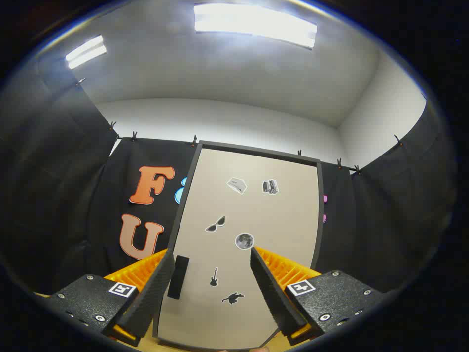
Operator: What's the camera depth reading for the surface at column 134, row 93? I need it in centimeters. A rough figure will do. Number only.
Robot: 171
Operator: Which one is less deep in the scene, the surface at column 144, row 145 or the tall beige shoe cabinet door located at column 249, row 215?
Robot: tall beige shoe cabinet door located at column 249, row 215
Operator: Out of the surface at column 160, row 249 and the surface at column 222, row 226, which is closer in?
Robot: surface at column 222, row 226
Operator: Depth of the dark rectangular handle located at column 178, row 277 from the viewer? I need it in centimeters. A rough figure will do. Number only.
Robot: 27
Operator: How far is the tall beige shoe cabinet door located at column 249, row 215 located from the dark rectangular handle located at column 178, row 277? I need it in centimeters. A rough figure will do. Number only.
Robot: 23
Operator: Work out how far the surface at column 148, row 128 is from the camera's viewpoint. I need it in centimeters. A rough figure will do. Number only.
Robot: 159
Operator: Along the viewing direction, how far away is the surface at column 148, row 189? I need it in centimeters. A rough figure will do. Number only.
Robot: 84
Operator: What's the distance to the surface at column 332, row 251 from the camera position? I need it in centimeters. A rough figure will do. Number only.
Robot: 76
